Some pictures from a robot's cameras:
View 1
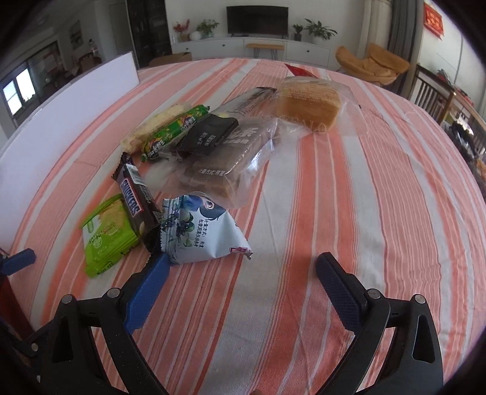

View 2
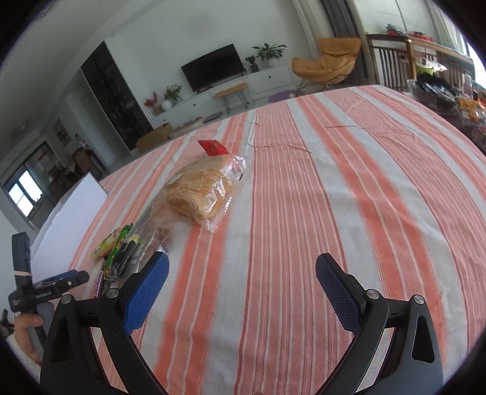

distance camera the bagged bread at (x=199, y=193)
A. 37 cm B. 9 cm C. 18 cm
C
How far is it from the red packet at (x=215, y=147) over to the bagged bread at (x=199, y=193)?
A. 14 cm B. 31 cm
A
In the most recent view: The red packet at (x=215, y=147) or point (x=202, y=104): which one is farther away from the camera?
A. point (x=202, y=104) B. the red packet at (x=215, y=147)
A
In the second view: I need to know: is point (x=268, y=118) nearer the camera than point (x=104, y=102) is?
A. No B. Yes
B
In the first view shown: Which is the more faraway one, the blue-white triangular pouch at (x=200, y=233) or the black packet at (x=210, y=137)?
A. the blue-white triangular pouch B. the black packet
B
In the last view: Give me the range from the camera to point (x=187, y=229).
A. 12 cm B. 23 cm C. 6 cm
B
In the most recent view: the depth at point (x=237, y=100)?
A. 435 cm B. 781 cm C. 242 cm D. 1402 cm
C
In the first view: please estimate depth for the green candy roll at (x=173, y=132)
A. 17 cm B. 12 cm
A
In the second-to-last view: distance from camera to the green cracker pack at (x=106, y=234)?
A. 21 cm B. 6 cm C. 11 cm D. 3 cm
C
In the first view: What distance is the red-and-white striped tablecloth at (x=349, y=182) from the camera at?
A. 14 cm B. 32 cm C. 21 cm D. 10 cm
A
